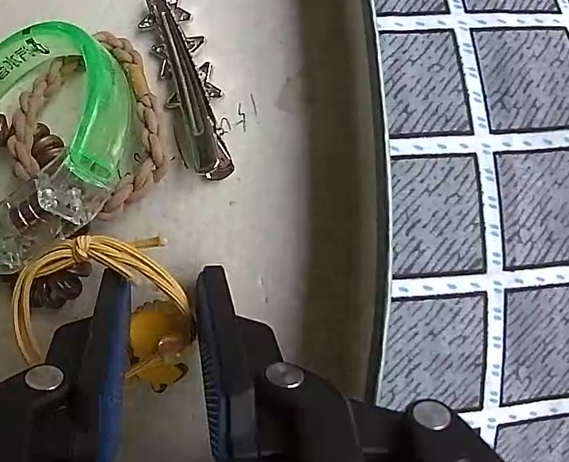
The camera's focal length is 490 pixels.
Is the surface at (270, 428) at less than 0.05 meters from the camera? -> no
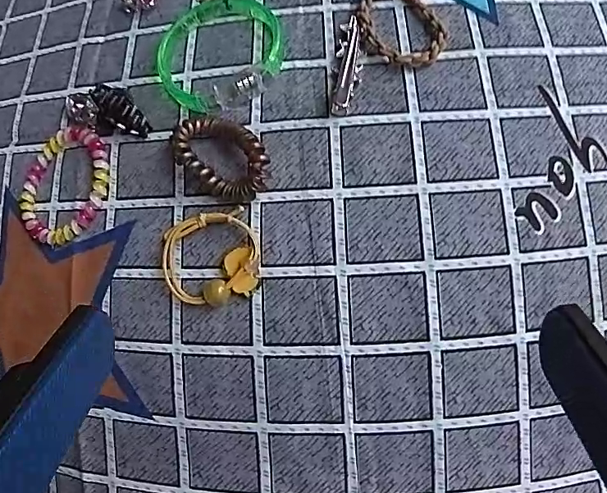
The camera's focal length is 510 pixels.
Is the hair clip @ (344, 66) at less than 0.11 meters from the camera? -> no
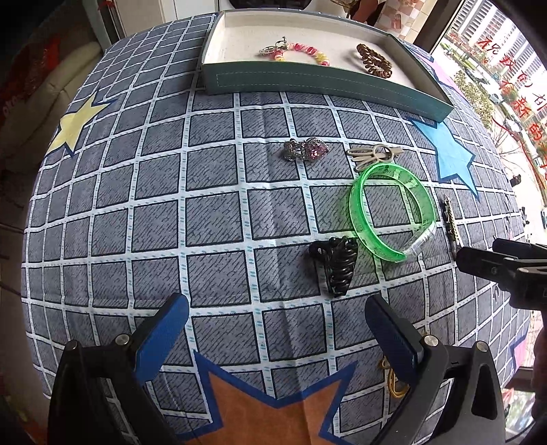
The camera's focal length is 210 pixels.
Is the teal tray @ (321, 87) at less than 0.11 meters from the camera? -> no
